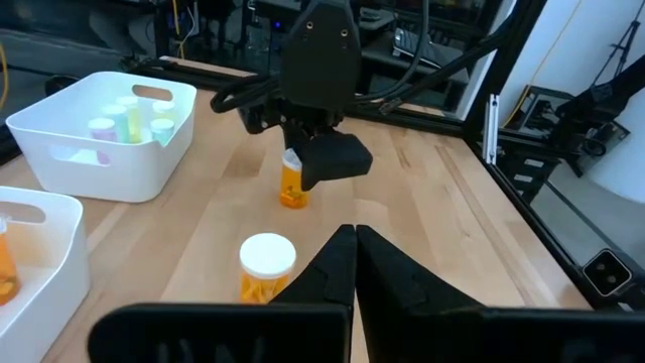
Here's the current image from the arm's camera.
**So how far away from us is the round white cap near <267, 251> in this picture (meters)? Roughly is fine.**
That's 0.27m.

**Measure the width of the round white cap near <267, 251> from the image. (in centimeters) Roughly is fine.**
4cm or so.

